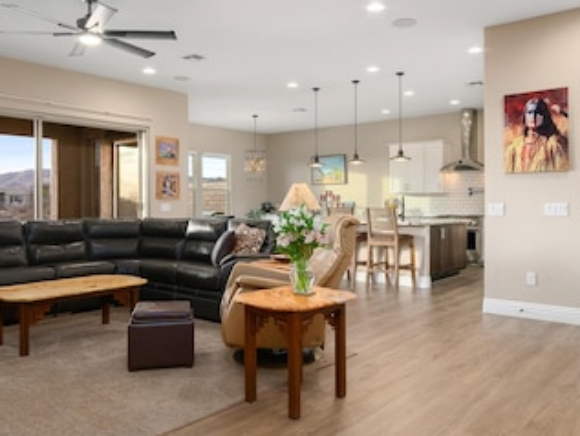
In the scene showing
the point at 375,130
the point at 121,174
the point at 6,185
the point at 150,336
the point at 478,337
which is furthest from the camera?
the point at 375,130

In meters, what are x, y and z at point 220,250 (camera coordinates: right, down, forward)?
(-0.75, 0.34, 5.51)

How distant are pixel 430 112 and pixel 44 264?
780cm

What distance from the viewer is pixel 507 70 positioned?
5.11 metres

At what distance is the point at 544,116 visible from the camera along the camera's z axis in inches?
191

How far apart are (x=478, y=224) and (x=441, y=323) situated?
18.1ft

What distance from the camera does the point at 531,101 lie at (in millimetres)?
4940

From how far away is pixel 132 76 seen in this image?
738cm

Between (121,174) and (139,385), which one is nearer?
(139,385)

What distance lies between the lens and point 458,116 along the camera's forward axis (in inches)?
399

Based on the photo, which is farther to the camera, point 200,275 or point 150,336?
point 200,275

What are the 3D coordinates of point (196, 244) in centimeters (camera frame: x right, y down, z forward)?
(-109, 31, 595)

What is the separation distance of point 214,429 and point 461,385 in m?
1.62

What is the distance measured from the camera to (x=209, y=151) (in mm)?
11816

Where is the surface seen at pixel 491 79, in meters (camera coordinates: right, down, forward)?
(2.14, -1.46, 5.22)

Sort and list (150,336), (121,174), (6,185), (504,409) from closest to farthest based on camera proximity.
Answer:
1. (504,409)
2. (150,336)
3. (6,185)
4. (121,174)

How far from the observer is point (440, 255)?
7.60 metres

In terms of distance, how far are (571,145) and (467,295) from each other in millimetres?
2415

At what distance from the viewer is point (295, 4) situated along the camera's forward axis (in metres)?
4.68

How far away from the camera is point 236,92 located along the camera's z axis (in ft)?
27.8

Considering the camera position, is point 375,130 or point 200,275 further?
point 375,130

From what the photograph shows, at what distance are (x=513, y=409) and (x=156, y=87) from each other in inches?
275

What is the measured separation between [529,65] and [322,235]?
327 cm
